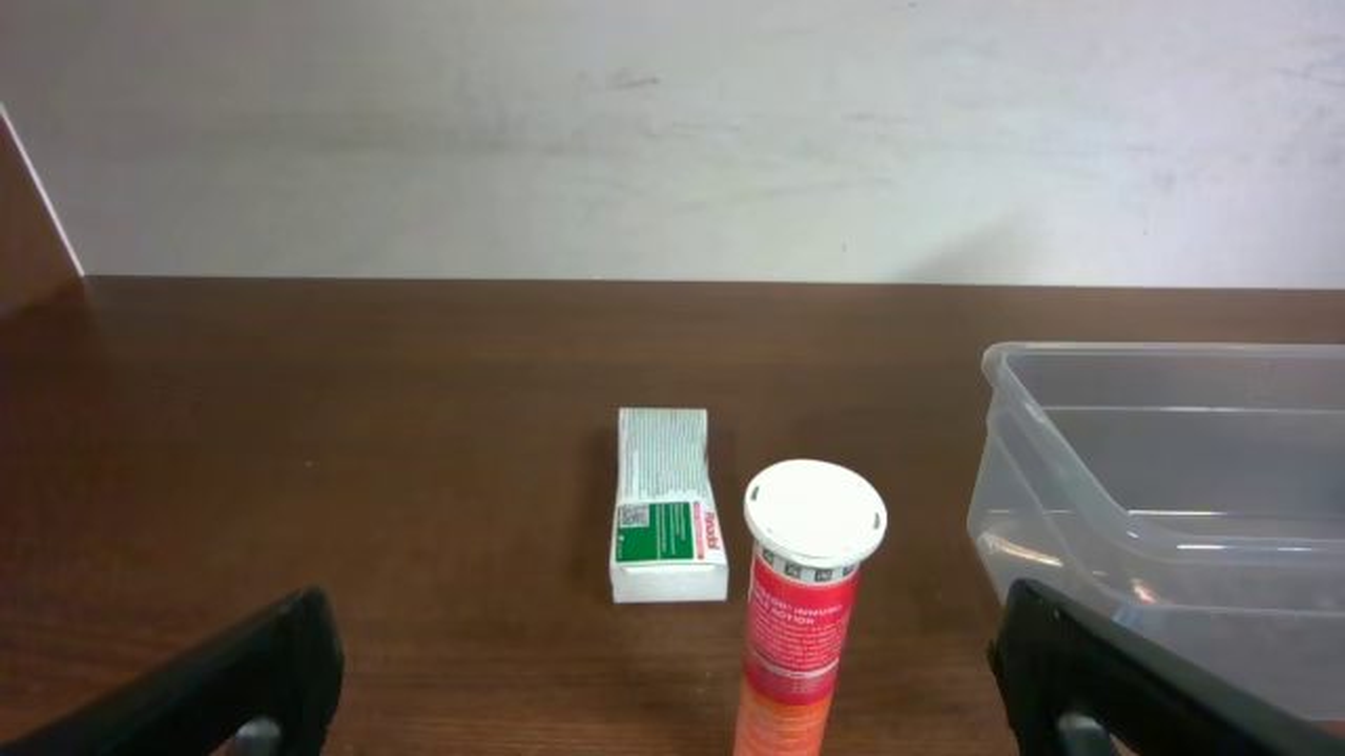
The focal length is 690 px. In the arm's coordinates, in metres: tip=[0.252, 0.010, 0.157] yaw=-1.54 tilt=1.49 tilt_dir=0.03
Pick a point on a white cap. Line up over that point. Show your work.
White cap: pixel (814, 507)
Spot straight below the gripper: below the image
Error right in the image ≈ 0.035 m
Error up in the image ≈ 0.060 m
Image right, in the arm's axes = (cos(yaw), sin(yaw)) = (cos(-1.54), sin(-1.54)) = (0.031, -1.000)
Image up, in the arm's axes = (-sin(yaw), cos(yaw)) = (1.000, 0.031)
Move = error right · image right + error up · image up = 0.035 · (0.031, -1.000) + 0.060 · (1.000, 0.031) = (0.061, -0.033) m
Goal = tip + move = (0.252, 0.010) + (0.061, -0.033) = (0.313, -0.023) m
Distance to move = √(0.061² + (-0.033)²) = 0.069 m
Already lined up (within 0.02 m)? 0.069 ≥ 0.02, so no
